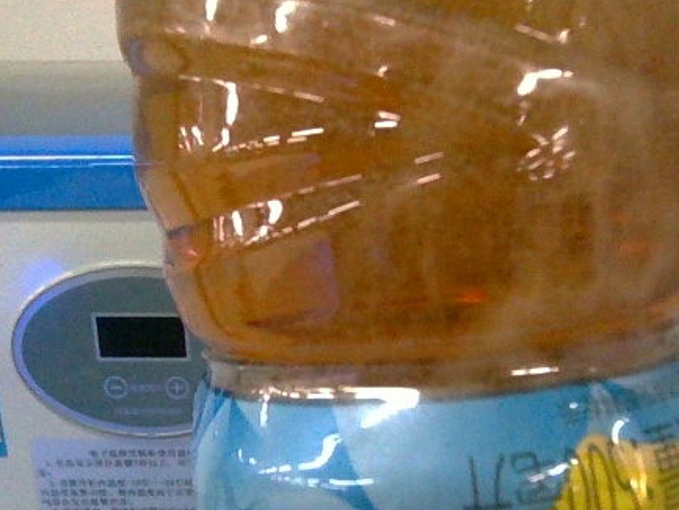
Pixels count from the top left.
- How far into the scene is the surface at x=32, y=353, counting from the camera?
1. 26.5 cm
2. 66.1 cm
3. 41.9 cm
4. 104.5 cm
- 1
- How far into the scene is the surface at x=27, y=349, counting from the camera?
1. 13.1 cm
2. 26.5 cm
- 2
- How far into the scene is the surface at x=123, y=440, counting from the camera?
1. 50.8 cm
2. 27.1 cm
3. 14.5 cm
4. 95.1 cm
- 2
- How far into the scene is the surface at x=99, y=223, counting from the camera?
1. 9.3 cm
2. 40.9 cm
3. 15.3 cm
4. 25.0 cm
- 4
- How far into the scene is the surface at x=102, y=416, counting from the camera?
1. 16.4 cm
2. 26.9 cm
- 2
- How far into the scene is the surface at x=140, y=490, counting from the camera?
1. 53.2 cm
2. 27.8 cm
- 2
